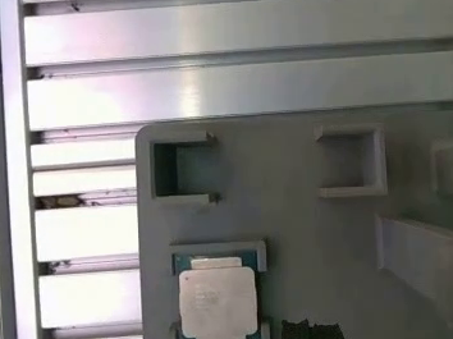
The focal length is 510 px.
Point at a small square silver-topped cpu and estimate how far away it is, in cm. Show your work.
Pixel: (218, 296)
Edges: (181, 309), (256, 304)
Size in the image = √((256 - 181)² + (309 - 304)²) = 75 px
True size ≈ 4.2 cm
Distance from the camera = focal length · true size / size in the image = 510 · 4.2 / 75 = 28.6 cm
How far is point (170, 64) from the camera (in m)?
0.313
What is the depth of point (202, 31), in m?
0.313
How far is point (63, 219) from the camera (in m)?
0.306
